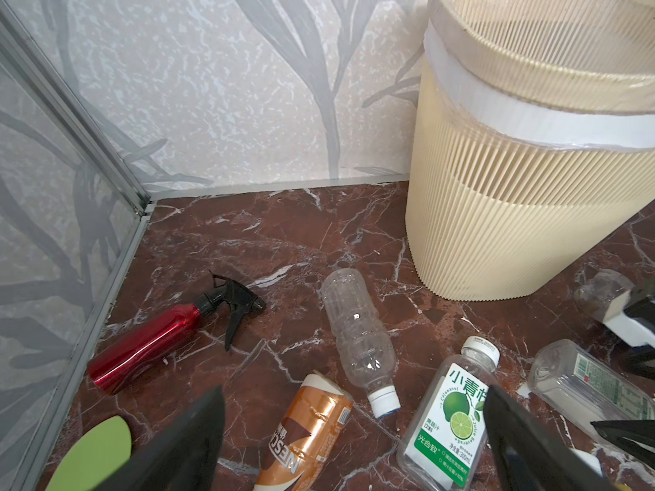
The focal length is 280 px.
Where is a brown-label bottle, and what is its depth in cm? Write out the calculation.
Position in the image: (306, 439)
Edges: (277, 427), (327, 457)
Size in pixels = √((327 − 277)² + (457 − 427)²) = 58 px
Real size ≈ 5.5 cm
Depth = focal length × real size ÷ size in pixels = 280 × 5.5 ÷ 58 = 26.6 cm
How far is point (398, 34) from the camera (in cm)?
40.5
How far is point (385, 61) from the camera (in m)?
0.43
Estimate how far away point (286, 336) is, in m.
0.38
